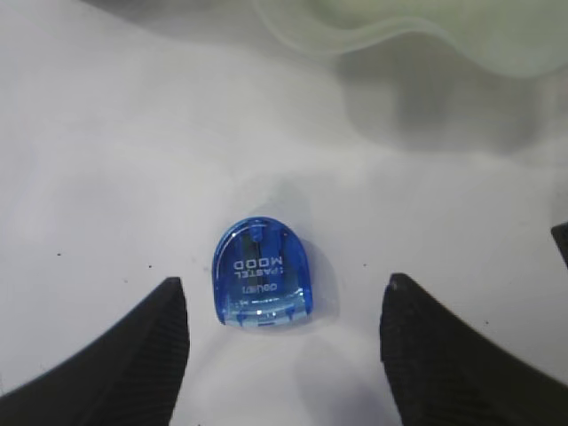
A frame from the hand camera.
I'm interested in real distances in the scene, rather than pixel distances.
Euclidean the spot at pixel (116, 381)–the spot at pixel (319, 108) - 14 centimetres
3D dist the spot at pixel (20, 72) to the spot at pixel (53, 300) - 10 centimetres
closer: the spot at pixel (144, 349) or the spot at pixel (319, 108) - The spot at pixel (144, 349)
